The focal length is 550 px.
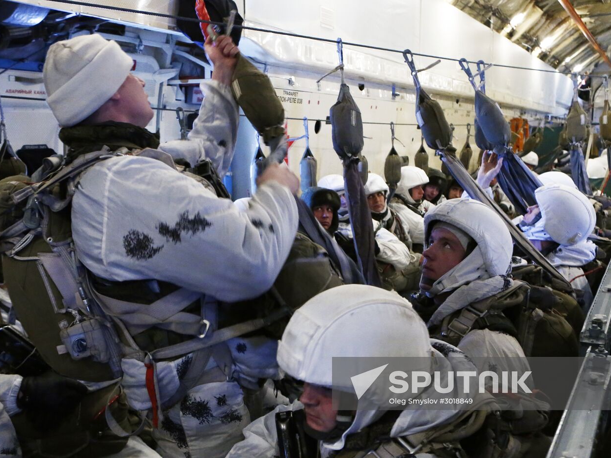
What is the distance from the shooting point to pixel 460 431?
1.16 m

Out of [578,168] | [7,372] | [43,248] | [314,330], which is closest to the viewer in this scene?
[314,330]

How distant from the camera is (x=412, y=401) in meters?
1.16

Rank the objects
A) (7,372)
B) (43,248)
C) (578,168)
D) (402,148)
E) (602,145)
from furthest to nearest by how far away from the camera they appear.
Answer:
1. (602,145)
2. (402,148)
3. (578,168)
4. (7,372)
5. (43,248)

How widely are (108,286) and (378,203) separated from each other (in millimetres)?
3308

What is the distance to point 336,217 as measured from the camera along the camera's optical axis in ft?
11.9

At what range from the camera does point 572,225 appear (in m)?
3.08

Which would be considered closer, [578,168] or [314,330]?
[314,330]

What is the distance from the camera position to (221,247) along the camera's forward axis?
1.18 metres

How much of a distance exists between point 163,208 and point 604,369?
131cm

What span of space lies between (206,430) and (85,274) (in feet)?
1.67

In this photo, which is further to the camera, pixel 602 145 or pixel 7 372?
pixel 602 145

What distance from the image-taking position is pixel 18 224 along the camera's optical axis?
4.68ft

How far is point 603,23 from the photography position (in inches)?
465

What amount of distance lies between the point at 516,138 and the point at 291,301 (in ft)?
23.6

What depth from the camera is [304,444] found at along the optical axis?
1311mm

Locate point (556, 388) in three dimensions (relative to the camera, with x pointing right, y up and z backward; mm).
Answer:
(900, -573, -1973)

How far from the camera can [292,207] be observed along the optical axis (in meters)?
1.33

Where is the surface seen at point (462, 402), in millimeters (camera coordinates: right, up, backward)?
(336, -372, -1178)

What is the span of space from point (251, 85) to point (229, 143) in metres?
0.32

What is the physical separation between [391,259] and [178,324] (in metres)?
2.73

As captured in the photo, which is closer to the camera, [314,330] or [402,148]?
[314,330]

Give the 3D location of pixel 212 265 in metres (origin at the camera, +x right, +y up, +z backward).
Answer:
(-0.20, -0.08, -1.20)
